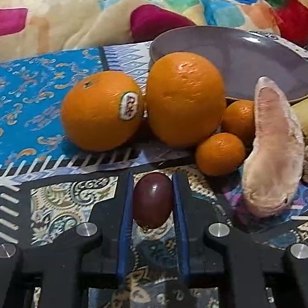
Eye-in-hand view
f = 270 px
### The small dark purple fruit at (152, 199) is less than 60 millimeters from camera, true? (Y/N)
N

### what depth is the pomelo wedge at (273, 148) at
160 millimeters

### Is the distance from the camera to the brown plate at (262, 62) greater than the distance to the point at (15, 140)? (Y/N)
Y

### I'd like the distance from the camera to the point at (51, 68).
271 millimeters

